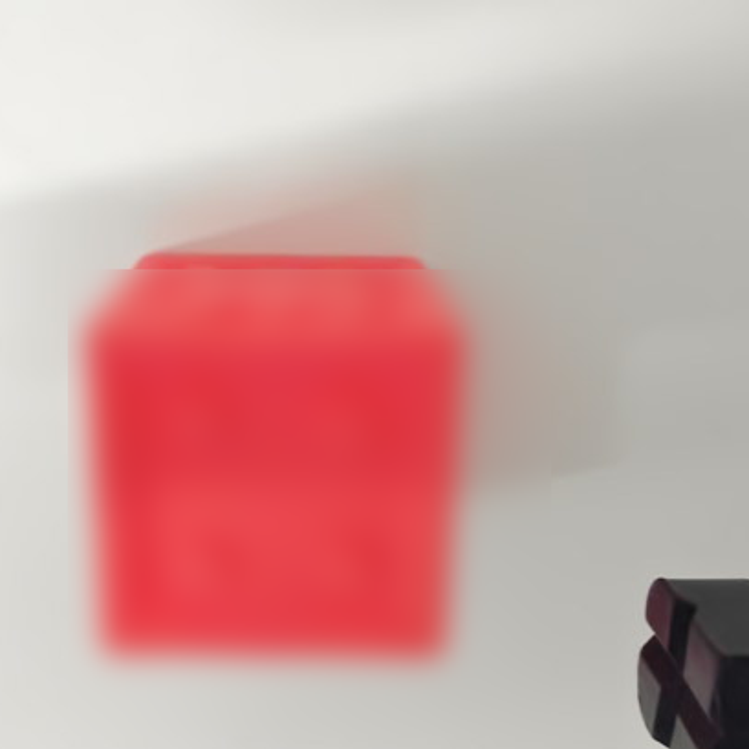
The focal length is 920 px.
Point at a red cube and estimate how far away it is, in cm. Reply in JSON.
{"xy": [277, 392], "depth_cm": 13.3}
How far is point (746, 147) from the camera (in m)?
0.171
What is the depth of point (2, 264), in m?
0.177
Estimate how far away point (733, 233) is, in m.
0.176
